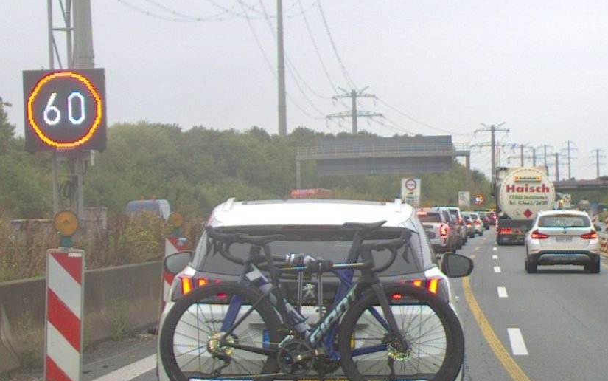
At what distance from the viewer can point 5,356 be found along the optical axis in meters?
21.8

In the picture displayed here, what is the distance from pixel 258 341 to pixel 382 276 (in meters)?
1.07

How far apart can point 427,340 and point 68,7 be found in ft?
71.5

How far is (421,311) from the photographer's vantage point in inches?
559

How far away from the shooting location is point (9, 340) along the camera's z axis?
22285mm

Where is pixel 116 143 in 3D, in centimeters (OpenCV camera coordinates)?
(-257, -63, 3471)

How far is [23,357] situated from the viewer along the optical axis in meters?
22.5

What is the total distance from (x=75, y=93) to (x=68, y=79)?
8.5 inches

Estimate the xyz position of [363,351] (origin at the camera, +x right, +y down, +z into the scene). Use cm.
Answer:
(32, 86, 1352)

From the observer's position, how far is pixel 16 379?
21.5 meters

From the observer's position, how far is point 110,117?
34657 mm

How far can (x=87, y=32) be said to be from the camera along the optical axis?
35.1 metres

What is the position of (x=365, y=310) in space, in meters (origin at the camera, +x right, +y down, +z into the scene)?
(0.33, 0.64, 13.55)

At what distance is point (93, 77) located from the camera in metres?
34.6

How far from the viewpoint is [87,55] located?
3512 centimetres

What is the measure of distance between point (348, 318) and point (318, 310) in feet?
0.62
